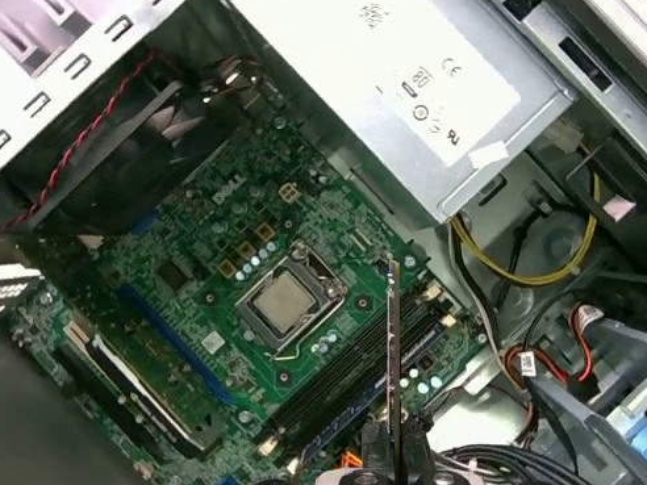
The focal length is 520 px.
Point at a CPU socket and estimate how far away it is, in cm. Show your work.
Position in the image: (297, 296)
Edge pixels: (255, 336), (326, 265)
Span in the image = √((326 - 255)² + (336 - 265)²) = 100 px
Real span ≈ 6.8 cm
Distance from the camera = focal length · real span / span in the image = 520 · 6.8 / 100 = 35.4 cm
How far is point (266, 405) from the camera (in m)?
0.36
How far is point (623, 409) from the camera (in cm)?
21.3
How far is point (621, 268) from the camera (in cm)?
35.9
